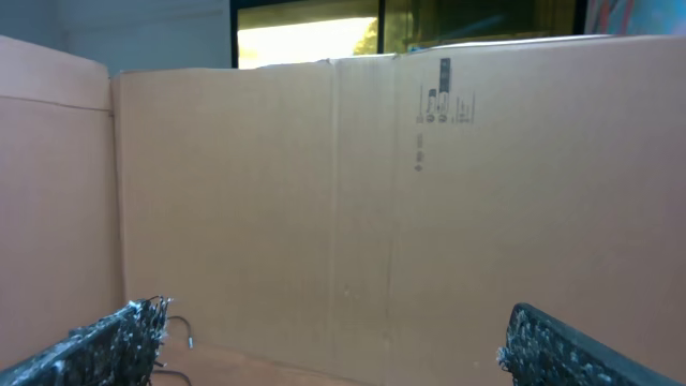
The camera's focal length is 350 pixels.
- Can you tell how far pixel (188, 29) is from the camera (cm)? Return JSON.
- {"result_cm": 310.1}
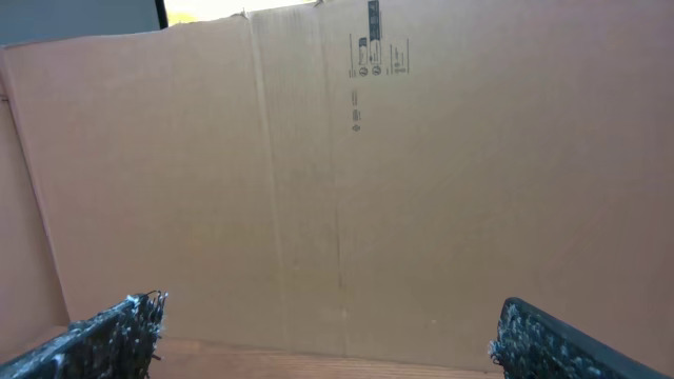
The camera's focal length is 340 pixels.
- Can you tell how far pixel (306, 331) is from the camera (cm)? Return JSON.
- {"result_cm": 79.5}
